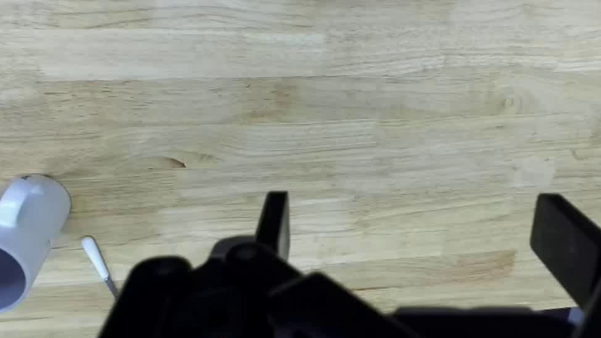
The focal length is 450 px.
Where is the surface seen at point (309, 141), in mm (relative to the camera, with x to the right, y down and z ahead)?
(10, -32, 518)

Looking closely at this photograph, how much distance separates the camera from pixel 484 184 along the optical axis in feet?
1.86

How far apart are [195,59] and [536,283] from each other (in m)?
0.57

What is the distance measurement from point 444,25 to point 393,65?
0.218ft

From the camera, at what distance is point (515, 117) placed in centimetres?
52.8

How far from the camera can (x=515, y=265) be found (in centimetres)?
63.8

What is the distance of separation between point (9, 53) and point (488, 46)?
1.590ft

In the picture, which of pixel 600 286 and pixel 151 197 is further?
pixel 151 197

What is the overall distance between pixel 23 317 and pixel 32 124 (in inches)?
10.46

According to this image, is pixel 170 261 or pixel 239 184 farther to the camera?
pixel 239 184

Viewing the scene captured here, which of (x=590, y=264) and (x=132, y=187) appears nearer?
(x=590, y=264)

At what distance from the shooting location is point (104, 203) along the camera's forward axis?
1.742 ft

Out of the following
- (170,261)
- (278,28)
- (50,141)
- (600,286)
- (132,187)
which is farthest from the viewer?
(132,187)

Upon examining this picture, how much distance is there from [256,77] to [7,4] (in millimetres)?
233

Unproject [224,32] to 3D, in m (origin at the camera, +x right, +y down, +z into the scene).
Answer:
(-0.075, -0.136, 0.455)

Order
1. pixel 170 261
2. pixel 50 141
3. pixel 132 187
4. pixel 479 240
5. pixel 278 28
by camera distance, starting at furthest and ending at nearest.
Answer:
pixel 479 240
pixel 132 187
pixel 50 141
pixel 278 28
pixel 170 261

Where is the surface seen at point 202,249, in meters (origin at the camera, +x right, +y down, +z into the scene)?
(-0.120, 0.100, 0.572)

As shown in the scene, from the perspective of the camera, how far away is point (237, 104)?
1.609 feet

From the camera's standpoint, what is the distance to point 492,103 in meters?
0.52

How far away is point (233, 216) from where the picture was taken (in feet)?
1.82

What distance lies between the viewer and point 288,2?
446mm

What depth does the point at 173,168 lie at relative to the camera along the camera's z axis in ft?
1.70

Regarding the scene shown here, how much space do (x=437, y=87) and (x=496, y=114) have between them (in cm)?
8.4
